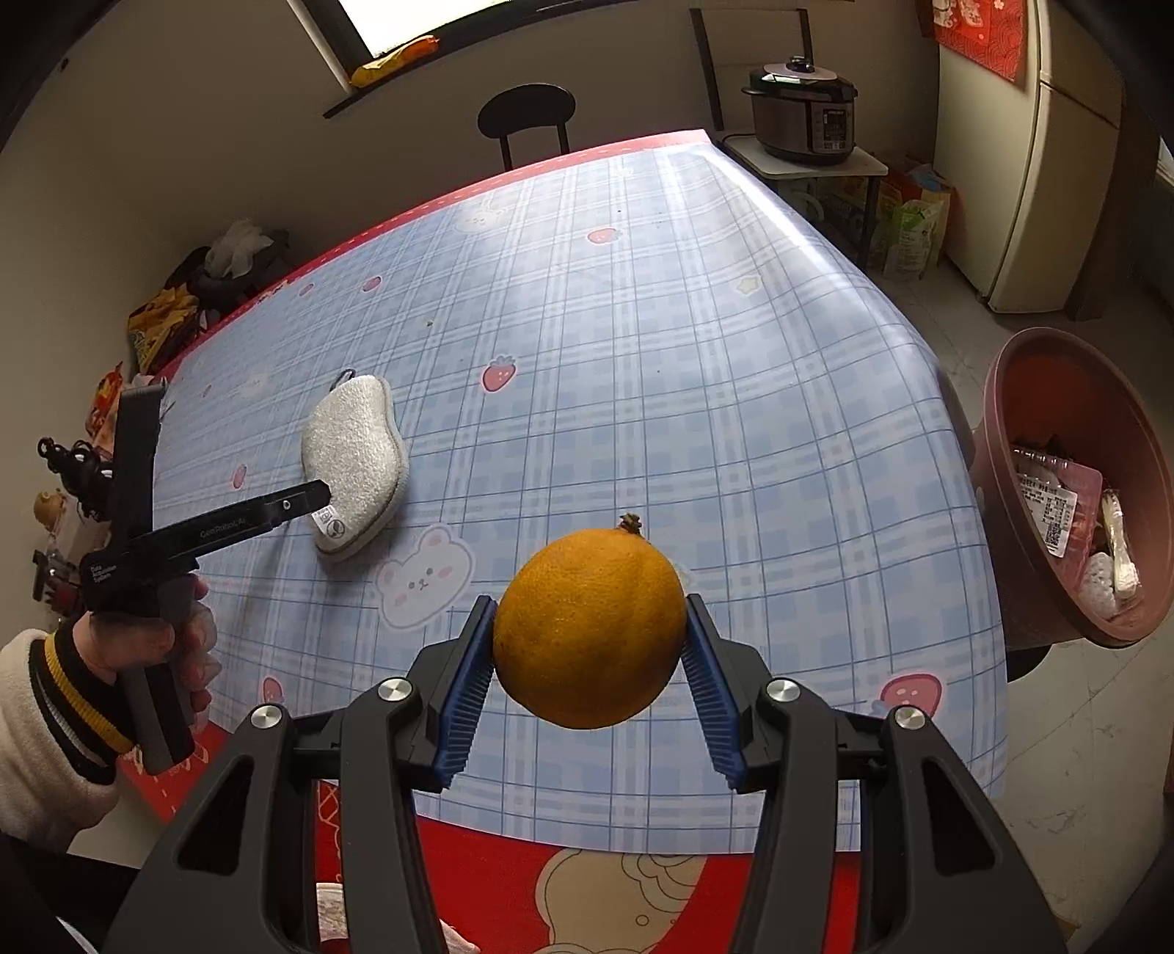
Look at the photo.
Width of the orange at 588,627 greater than 10 cm?
A) Yes
B) No
B) No
nearer the camera? the white scrubbing sponge at 352,445 or the orange at 588,627
A) the white scrubbing sponge
B) the orange
B) the orange
